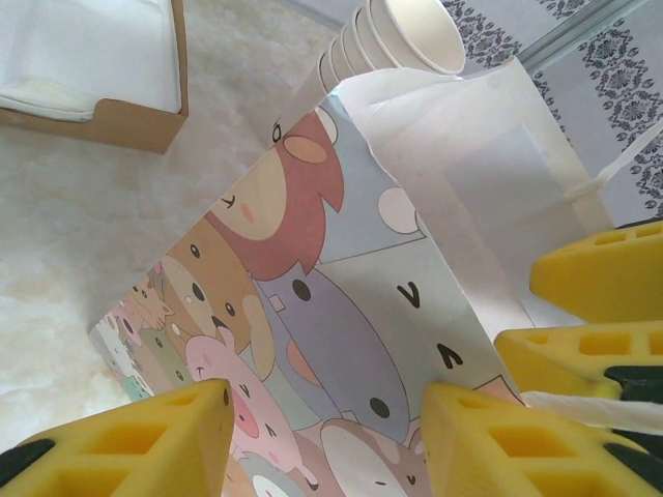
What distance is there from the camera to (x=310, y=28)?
538 mm

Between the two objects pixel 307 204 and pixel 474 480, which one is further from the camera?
pixel 307 204

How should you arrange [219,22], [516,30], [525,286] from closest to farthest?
[525,286] < [219,22] < [516,30]

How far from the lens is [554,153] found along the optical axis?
15.9 centimetres

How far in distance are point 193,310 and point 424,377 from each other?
0.093 meters

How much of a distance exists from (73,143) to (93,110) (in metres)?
0.042

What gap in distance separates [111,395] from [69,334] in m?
0.048

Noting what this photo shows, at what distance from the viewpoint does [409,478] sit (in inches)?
4.20

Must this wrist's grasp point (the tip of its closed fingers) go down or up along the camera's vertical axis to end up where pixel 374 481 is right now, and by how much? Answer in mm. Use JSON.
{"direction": "down", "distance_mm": 32}

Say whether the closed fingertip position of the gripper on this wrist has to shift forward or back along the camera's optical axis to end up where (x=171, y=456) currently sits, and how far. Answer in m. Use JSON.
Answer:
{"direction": "back", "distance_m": 0.033}

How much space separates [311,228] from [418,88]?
0.068 meters

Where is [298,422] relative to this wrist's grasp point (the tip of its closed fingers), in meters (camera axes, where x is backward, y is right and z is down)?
(-0.039, -0.009, 0.021)

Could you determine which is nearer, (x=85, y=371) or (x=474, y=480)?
(x=474, y=480)

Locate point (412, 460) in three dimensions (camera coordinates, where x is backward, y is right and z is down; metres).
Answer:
(-0.103, 0.022, 0.053)

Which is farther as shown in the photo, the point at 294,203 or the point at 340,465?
the point at 340,465

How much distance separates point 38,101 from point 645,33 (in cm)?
81.2

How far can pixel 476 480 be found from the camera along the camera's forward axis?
63 mm

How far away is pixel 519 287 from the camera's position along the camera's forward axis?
7.46 inches

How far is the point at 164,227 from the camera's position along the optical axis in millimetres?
330

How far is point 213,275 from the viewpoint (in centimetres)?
13.1

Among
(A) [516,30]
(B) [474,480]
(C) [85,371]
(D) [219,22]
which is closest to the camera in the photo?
(B) [474,480]

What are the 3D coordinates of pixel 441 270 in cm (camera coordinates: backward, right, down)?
(-7.9, 2.3, 0.4)

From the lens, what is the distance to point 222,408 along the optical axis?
0.086m

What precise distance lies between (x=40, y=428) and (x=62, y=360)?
0.040 metres

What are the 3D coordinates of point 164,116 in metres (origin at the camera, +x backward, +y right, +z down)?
(-0.304, -0.120, -0.102)

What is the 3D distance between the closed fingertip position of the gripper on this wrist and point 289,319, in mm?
27

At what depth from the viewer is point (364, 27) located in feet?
0.958
